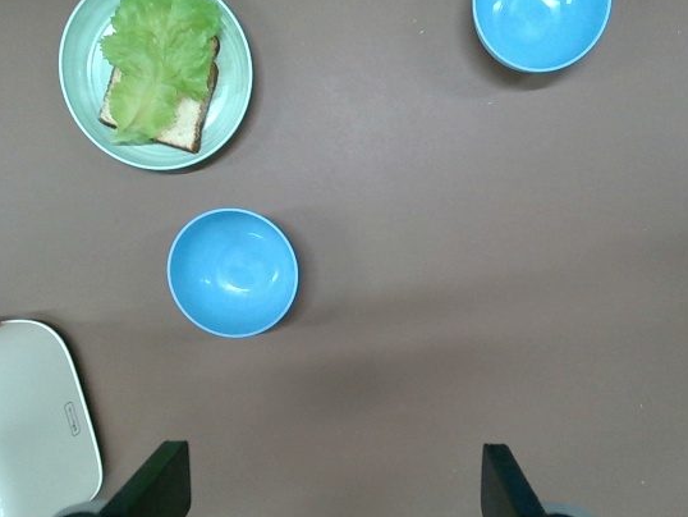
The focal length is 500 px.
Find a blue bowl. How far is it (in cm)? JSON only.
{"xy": [540, 4], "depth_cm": 51.9}
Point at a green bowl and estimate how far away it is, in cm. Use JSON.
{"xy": [86, 72], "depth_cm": 52.1}
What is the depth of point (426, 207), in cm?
55.3
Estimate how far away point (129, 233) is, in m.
0.56
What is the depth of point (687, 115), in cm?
53.9
